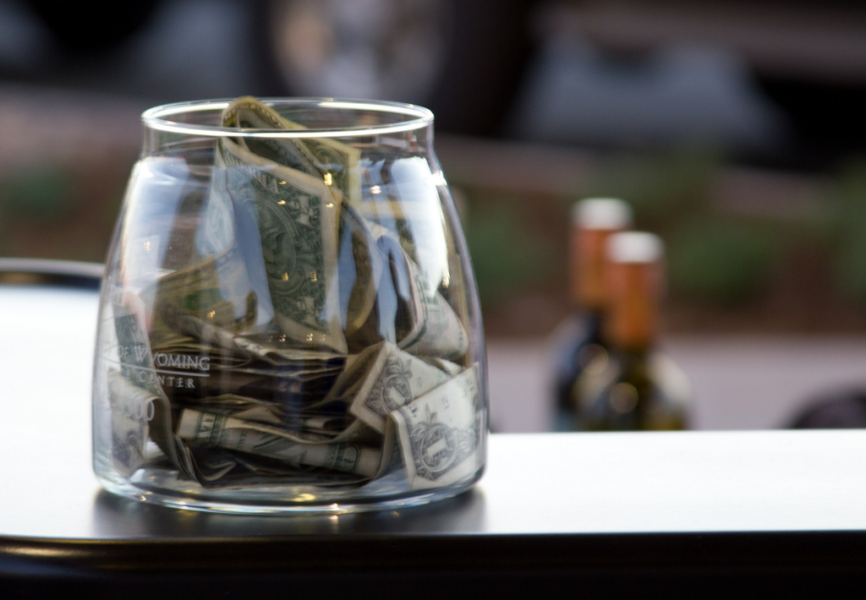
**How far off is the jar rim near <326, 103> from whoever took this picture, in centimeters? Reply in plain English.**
The jar rim near <326, 103> has a depth from the camera of 88.1 cm.

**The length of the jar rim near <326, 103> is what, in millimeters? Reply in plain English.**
Lengthwise, the jar rim near <326, 103> comes in at around 144 mm.

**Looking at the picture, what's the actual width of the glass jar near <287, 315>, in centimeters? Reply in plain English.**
The width of the glass jar near <287, 315> is 18.7 cm.

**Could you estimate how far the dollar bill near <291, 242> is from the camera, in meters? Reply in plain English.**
Relative to the camera, the dollar bill near <291, 242> sits at a depth of 0.773 m.

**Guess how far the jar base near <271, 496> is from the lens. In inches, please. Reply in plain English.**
Measured from the camera, the jar base near <271, 496> is 30.7 in away.

